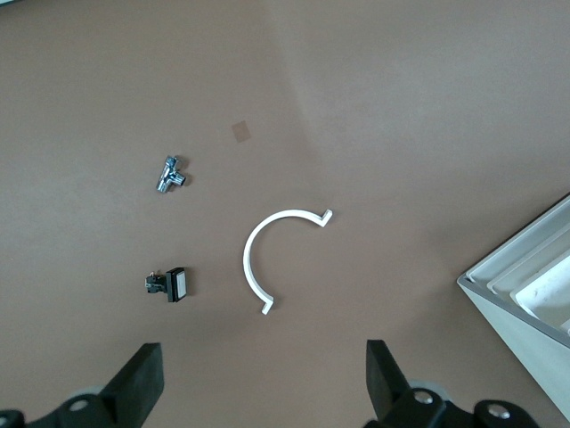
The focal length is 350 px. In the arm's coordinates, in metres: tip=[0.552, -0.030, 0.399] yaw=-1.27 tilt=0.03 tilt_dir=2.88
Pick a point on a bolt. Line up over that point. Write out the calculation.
Bolt: pixel (497, 410)
Going straight down, the gripper lands at: (286, 227)
Error right in the image ≈ 0.070 m
Error up in the image ≈ 0.016 m (measured in the arm's xy plane; from this camera angle, the point appears below the landing spot)
Image right, in the arm's axes = (cos(yaw), sin(yaw)) = (cos(-1.27), sin(-1.27)) = (0.296, -0.955)
Image up, in the arm's axes = (-sin(yaw), cos(yaw)) = (0.955, 0.296)
Move = error right * image right + error up * image up = 0.070 * (0.296, -0.955) + 0.016 * (0.955, 0.296) = (0.036, -0.062) m
Goal = tip + move = (0.552, -0.030) + (0.036, -0.062) = (0.588, -0.092) m
Distance to move = sqrt(0.036^2 + (-0.062)^2) = 0.072 m
Lined up before the move (within 0.02 m)? 0.072 >= 0.02, so no
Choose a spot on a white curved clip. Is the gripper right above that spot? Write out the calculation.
White curved clip: pixel (319, 220)
Going straight down, the gripper lands at: (286, 227)
Error right in the image ≈ 0.053 m
Error up in the image ≈ 0.012 m
Image right, in the arm's axes = (cos(yaw), sin(yaw)) = (cos(-1.27), sin(-1.27)) = (0.296, -0.955)
Image up, in the arm's axes = (-sin(yaw), cos(yaw)) = (0.955, 0.296)
Move = error right * image right + error up * image up = 0.053 * (0.296, -0.955) + 0.012 * (0.955, 0.296) = (0.027, -0.047) m
Goal = tip + move = (0.552, -0.030) + (0.027, -0.047) = (0.579, -0.077) m
Distance to move = sqrt(0.027^2 + (-0.047)^2) = 0.054 m
Lined up (within 0.02 m)? 0.054 >= 0.02, so no
